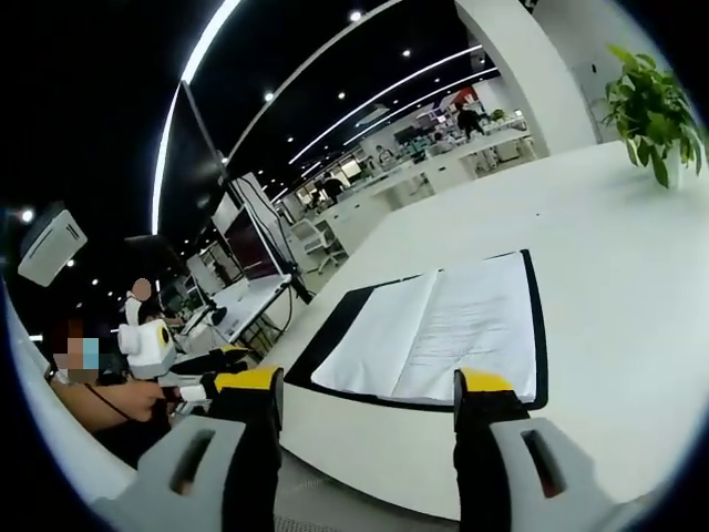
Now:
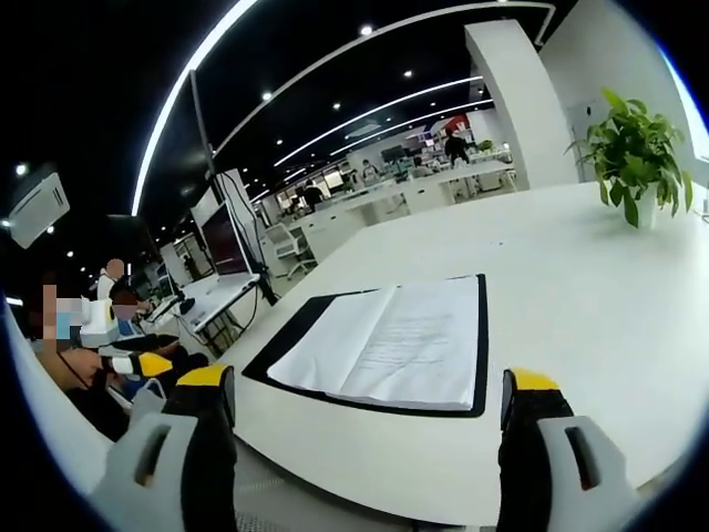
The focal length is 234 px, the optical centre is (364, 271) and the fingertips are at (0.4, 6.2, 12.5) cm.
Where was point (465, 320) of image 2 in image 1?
[518, 302]
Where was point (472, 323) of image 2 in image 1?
[525, 303]
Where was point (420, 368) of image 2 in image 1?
[477, 359]
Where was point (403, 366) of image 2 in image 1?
[459, 359]
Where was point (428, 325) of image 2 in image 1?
[479, 310]
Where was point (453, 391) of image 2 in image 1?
[516, 382]
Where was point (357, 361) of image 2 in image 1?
[408, 358]
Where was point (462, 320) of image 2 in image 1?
[515, 302]
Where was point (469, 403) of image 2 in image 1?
[532, 395]
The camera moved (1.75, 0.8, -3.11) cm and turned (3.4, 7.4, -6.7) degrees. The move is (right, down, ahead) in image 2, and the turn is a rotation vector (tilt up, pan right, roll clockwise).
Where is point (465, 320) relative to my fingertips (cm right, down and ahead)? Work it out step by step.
In image 1: (518, 302)
Lens distortion: too large to triangulate
Estimated depth: about 34.1 cm
Right of the camera: about 16.1 cm
Down from the camera: about 7.9 cm
Offset = (right, down, depth) - fingertips = (16.1, 7.9, 34.1) - (0.4, 6.2, 12.5) = (15.7, 1.7, 21.6) cm
Would the fingertips close on that exact spot? no
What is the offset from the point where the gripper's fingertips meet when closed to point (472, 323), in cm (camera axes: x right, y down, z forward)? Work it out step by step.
In image 1: (525, 303)
Lens distortion: too large to triangulate
Estimated depth: about 33.2 cm
Right of the camera: about 16.9 cm
Down from the camera: about 8.1 cm
Offset = (right, down, depth) - fingertips = (16.9, 8.1, 33.2) - (0.4, 6.2, 12.5) = (16.5, 1.9, 20.7) cm
Would the fingertips close on that exact spot? no
